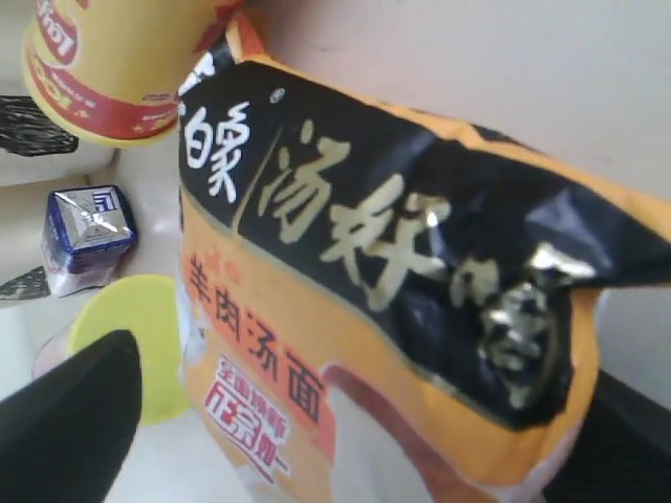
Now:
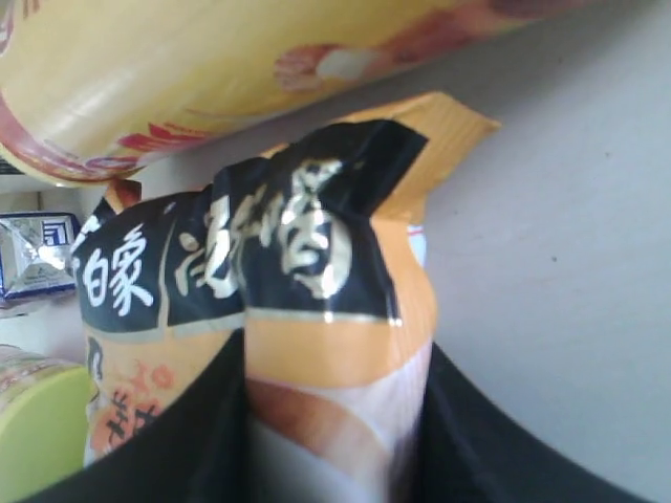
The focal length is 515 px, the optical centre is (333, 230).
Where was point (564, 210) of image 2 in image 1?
out of view
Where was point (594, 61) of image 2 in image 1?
out of view
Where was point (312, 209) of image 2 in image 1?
moved
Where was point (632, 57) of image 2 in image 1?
out of view
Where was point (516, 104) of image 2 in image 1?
out of view
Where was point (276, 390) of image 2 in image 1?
moved
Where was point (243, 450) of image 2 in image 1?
on the gripper
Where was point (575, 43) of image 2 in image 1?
out of view
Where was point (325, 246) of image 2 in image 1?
moved
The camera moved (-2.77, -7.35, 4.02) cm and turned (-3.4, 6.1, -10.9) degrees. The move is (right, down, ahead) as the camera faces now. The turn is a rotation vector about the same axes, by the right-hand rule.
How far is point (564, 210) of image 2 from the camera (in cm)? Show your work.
Same point in image 1: out of view, so can't triangulate
Estimated depth ≈ 9.4 cm
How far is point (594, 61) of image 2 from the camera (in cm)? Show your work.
Same point in image 1: out of view, so can't triangulate
Estimated depth ≈ 8.9 cm
